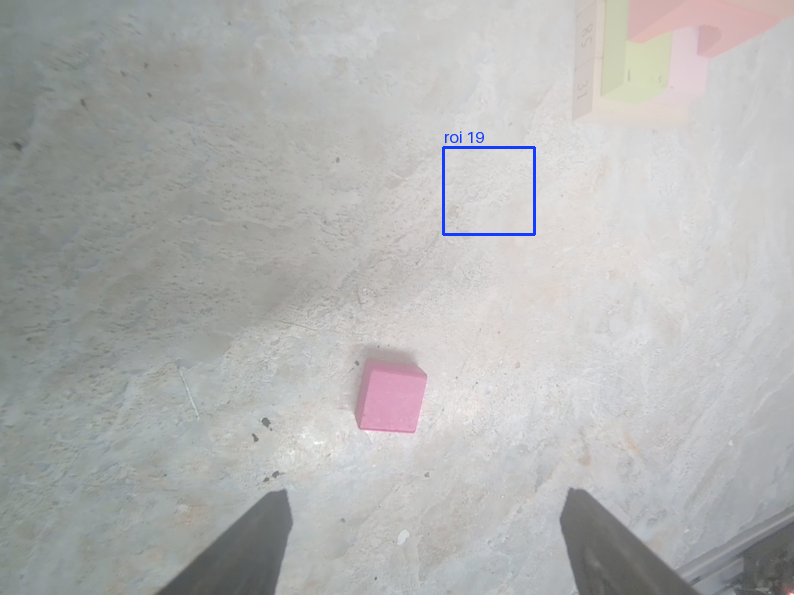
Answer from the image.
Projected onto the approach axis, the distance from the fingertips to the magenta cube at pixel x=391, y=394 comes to 6.9 centimeters.
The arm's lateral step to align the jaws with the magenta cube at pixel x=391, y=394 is 1.6 centimeters left.
